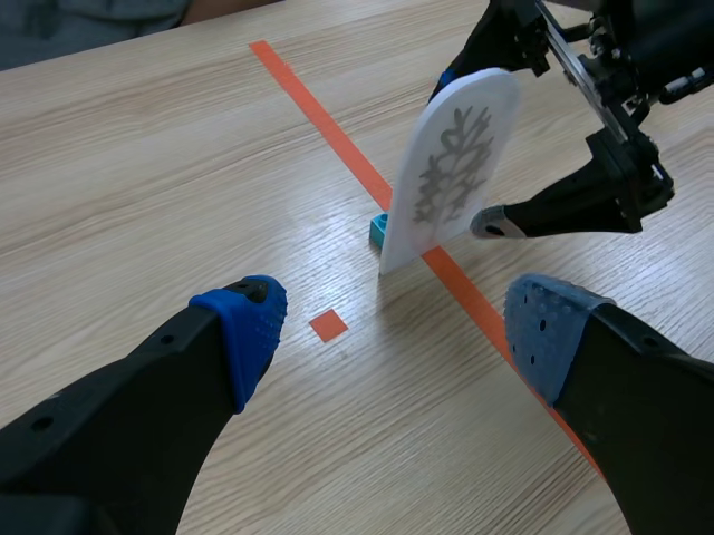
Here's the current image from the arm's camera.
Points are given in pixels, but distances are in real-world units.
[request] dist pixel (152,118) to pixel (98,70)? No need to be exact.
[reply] 9 cm.
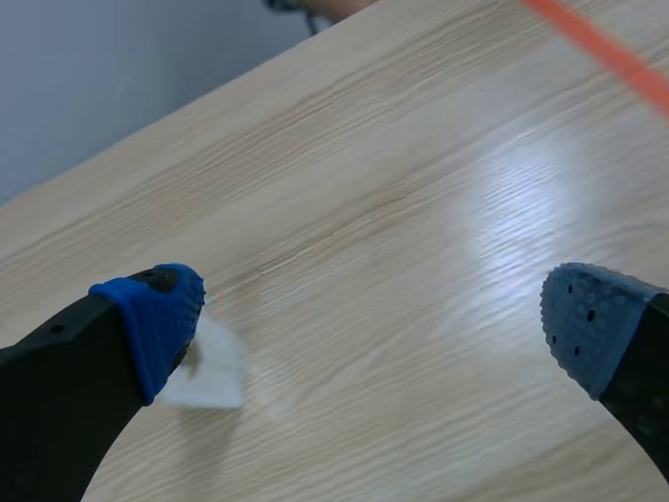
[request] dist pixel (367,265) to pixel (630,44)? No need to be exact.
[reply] 24 cm.
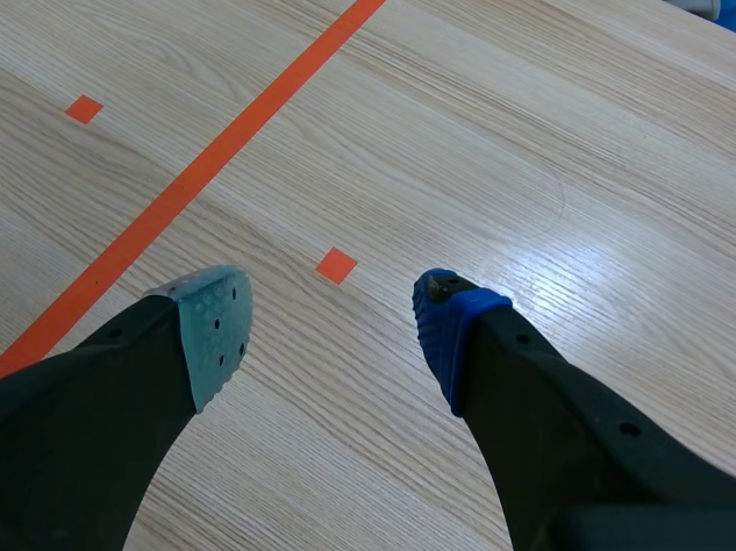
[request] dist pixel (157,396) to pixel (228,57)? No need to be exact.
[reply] 33 cm.
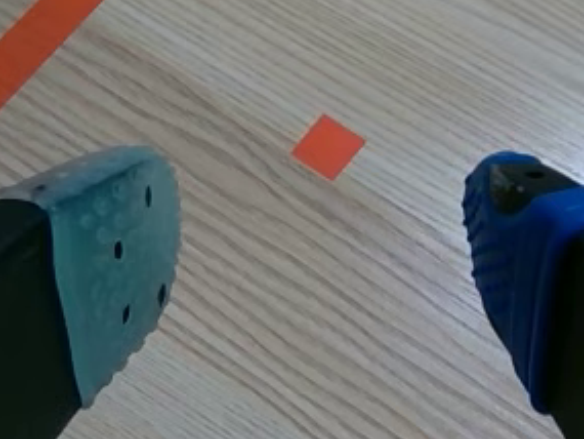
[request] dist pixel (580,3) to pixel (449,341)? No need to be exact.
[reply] 15 cm.
